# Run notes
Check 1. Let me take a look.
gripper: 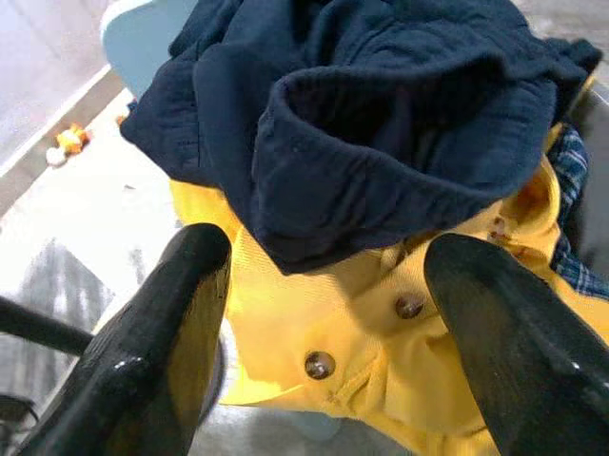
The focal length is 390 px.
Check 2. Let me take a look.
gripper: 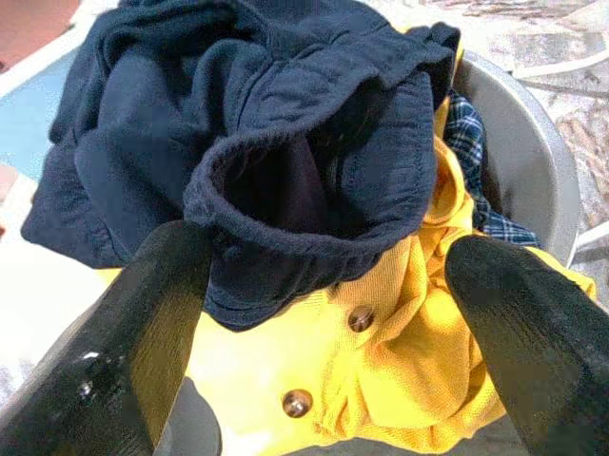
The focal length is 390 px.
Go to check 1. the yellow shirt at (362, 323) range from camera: 0.169 meters.
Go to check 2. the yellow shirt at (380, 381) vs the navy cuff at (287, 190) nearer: The navy cuff.
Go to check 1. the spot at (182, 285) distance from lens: 0.071 meters.
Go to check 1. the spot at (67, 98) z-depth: 1.123 meters.
